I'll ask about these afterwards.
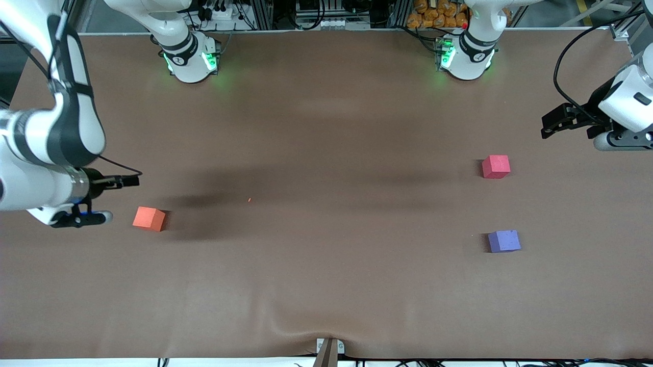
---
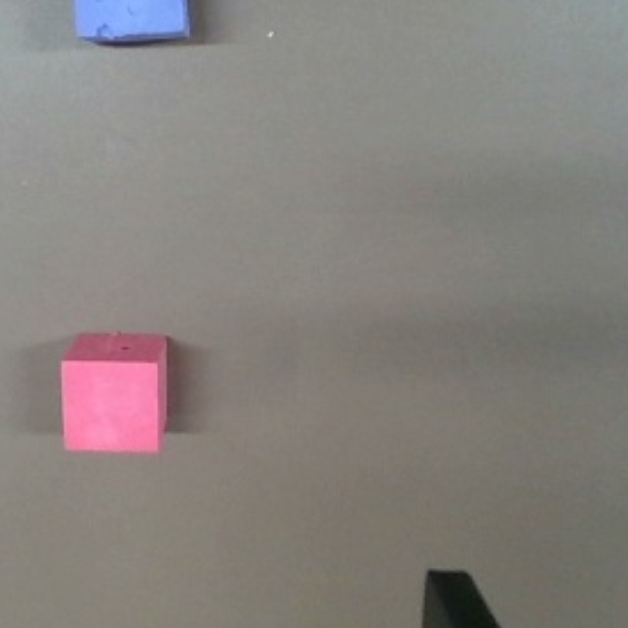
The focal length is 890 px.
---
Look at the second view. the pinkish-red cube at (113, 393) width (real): 6.5 centimeters
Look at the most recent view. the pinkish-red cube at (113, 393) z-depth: 54.4 centimeters
